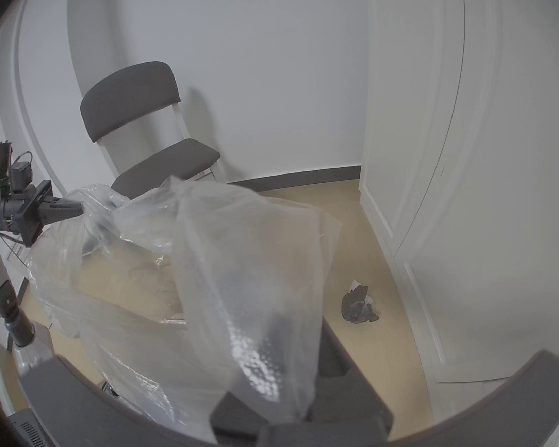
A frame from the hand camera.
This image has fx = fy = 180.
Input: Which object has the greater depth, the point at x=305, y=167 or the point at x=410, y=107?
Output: point at x=305, y=167
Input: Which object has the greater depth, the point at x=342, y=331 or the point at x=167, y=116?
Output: point at x=167, y=116
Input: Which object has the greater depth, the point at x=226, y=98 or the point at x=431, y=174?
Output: point at x=226, y=98
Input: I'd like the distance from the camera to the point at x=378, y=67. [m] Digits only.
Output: 0.359
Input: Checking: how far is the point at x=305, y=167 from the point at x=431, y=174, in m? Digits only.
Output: 0.706
